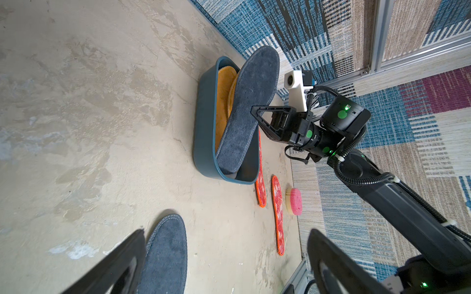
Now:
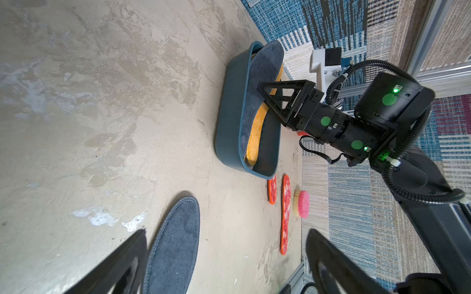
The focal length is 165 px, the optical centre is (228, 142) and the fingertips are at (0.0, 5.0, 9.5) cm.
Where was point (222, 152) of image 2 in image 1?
[202, 166]
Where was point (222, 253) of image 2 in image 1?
[214, 265]
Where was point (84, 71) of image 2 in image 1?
[50, 113]
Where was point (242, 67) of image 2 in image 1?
[211, 81]
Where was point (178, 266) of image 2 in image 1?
[167, 286]
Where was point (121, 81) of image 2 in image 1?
[89, 115]
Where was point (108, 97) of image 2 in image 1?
[76, 132]
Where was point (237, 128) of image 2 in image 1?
[211, 142]
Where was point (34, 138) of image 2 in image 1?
[3, 185]
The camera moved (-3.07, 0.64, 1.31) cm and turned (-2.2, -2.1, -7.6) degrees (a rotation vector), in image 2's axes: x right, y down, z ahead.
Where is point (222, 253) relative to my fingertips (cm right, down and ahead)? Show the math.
In image 1: (214, 265)
Lens distortion: small, but non-square pixels can throw off triangulation
Estimated depth ~ 30.9 cm
Right of the camera ~ -1.1 cm
Down from the camera ~ 19.6 cm
Offset = (right, down, depth) - fingertips = (-1.1, 19.6, 30.9) - (0.0, 5.0, 9.5) = (-1.1, 14.6, 21.4) cm
Between the fingers? no
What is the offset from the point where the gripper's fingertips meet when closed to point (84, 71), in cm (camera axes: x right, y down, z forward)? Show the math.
In image 1: (50, 113)
Lens distortion: small
Corrected for the turn = (50, 113) rotated by (2.2, 2.1, 7.6) degrees = (66, 85)
Parallax in x = 66 - 84 = -18 px
Pixels from centre = 66 - 228 = -162 px
Depth = (focal length * move right - pixels from centre * move ahead) / parallax = (165 * (-3.07) - (-162) * 1.31) / (-18) = (-506.55 - (-212.22)) / (-18) = -294.33 / (-18) = 16.4 cm
Right of the camera ~ -14.3 cm
Down from the camera ~ -6.6 cm
Offset = (right, down, depth) - fingertips = (-14.3, -6.6, 16.4) - (0.0, 5.0, 9.5) = (-14.3, -11.6, 6.9) cm
Between the fingers? no
